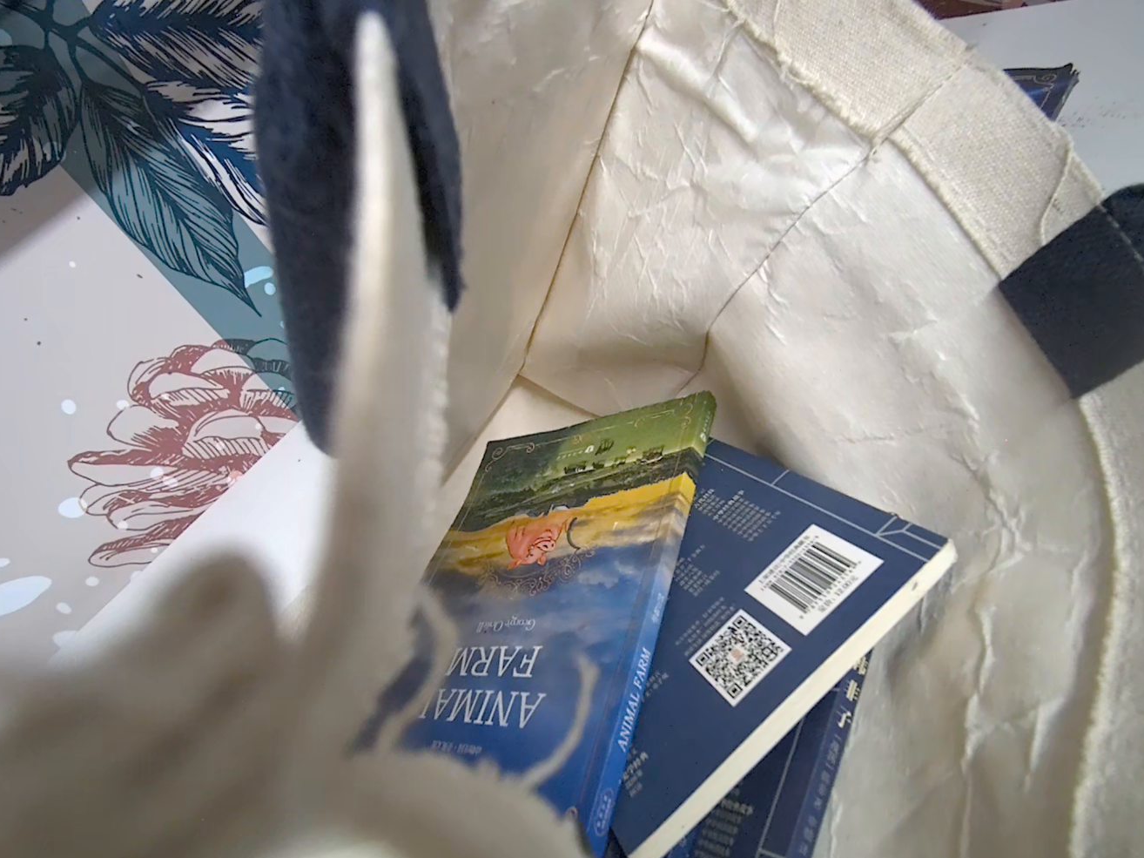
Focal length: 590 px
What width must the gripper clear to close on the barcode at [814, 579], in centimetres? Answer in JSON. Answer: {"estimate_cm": 3.4}
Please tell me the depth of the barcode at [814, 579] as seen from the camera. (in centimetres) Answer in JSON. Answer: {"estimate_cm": 19.8}
